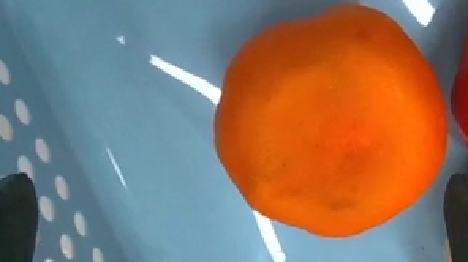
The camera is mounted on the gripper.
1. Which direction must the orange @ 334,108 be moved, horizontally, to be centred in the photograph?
Left.
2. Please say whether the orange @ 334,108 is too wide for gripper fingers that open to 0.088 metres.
Nope.
